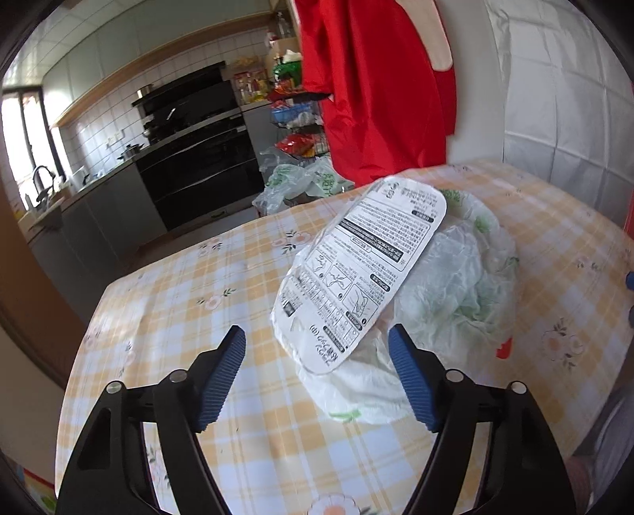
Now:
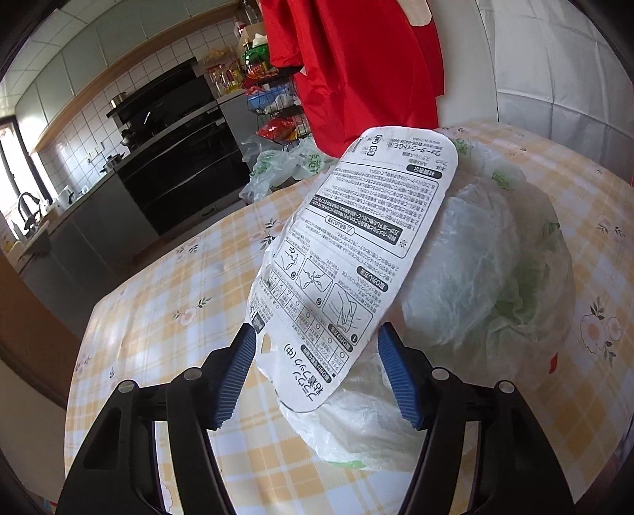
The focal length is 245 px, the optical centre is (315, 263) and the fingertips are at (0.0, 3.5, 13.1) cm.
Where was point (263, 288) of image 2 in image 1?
[294, 283]
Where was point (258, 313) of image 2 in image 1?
[289, 301]
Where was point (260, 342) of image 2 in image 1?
[289, 324]
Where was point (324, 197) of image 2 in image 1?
[351, 221]
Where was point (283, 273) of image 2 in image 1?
[312, 274]
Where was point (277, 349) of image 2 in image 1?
[304, 328]
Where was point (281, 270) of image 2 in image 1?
[311, 271]
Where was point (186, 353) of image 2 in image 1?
[210, 333]
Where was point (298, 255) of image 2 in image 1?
[326, 261]
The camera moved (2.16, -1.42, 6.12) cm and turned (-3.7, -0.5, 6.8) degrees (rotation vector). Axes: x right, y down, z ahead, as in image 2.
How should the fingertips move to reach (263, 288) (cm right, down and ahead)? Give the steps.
In image 1: (294, 283)
Lens distortion: small
Without the rotation = (294, 283) rotated by (3.7, 0.5, -6.8) degrees = (298, 269)
Shift in x = 298 - 263 = 35 px
Pixels from centre = 298 - 315 = -17 px
Depth = (focal length * move right - pixels from centre * move ahead) / shift = (245 * 2.16 - (-17) * 6.12) / 35 = (529.2 - (-104.04)) / 35 = 633.24 / 35 = 18.1 cm
Right of the camera = (x - centre x) * depth / focal length = (263 - 315) * 18.1 / 245 = -3.8 cm
Down from the camera = (y - centre y) * depth / focal length = (288 - 263) * 18.1 / 245 = 1.8 cm
From the fingertips = (right, down, depth) - fingertips = (-3.8, 1.8, 18.1) - (0.0, 3.5, 13.1) = (-3.8, -1.7, 5.0) cm
Would closing now pinch that exact spot? no
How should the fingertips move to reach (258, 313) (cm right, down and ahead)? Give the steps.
In image 1: (289, 301)
Lens distortion: small
Without the rotation = (289, 301) rotated by (3.7, 0.5, -6.8) degrees = (295, 288)
Shift in x = 295 - 258 = 37 px
Pixels from centre = 295 - 315 = -20 px
Depth = (focal length * move right - pixels from centre * move ahead) / shift = (245 * 2.16 - (-20) * 6.12) / 37 = (529.2 - (-122.4)) / 37 = 651.6 / 37 = 17.6 cm
Right of the camera ~ -4.3 cm
Down from the camera ~ 3.7 cm
From the fingertips = (right, down, depth) - fingertips = (-4.3, 3.7, 17.6) - (0.0, 3.5, 13.1) = (-4.3, 0.2, 4.5) cm
Would closing now pinch that exact spot? no
